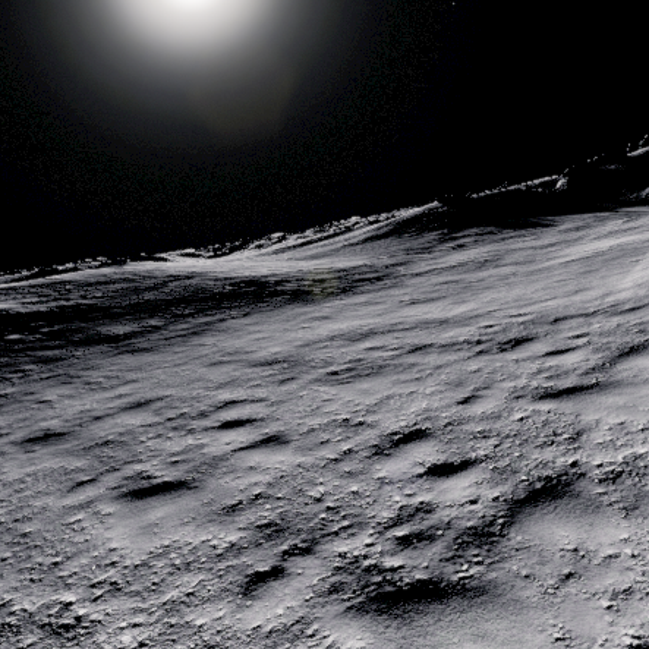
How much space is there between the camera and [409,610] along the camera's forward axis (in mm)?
3292

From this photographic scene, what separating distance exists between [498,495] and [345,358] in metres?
6.34

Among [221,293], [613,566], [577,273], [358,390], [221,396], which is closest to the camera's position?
[613,566]

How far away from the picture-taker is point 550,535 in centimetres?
366

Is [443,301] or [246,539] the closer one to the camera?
[246,539]

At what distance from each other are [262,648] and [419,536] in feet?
5.31

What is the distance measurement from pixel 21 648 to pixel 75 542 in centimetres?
154

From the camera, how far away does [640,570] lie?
3076mm

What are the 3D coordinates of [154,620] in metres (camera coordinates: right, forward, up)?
(-1.43, 3.86, -2.51)

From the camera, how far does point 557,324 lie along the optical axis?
955cm

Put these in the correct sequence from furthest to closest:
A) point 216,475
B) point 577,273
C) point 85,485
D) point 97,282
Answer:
point 97,282 > point 577,273 > point 85,485 > point 216,475

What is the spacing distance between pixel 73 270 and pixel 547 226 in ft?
132

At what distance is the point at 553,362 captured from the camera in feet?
24.8

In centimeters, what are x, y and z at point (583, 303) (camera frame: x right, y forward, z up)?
(602, 1055, 45)

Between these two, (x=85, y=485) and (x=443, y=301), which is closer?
(x=85, y=485)

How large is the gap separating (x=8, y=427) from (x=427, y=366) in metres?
8.84

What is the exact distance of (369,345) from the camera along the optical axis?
11.2m

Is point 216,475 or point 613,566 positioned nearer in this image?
point 613,566

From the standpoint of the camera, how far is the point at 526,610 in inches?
119

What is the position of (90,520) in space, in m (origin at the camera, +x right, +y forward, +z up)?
(-2.89, 5.83, -2.45)

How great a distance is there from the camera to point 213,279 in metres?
24.5

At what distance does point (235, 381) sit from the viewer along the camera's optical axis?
10.3 metres

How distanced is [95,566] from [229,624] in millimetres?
2037
